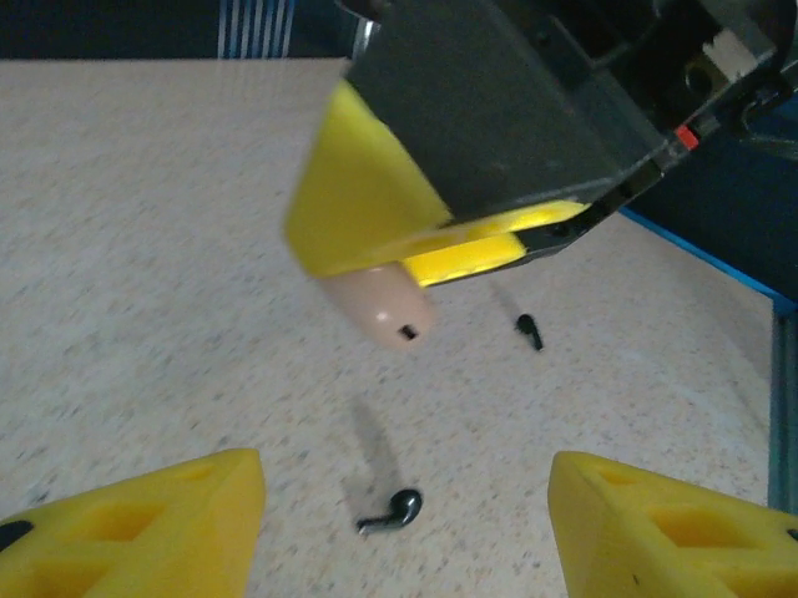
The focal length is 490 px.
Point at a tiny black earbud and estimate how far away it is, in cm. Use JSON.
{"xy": [405, 503], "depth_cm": 22.3}
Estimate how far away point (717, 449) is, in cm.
33.3
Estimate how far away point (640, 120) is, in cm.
9.2
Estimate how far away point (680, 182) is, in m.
0.63
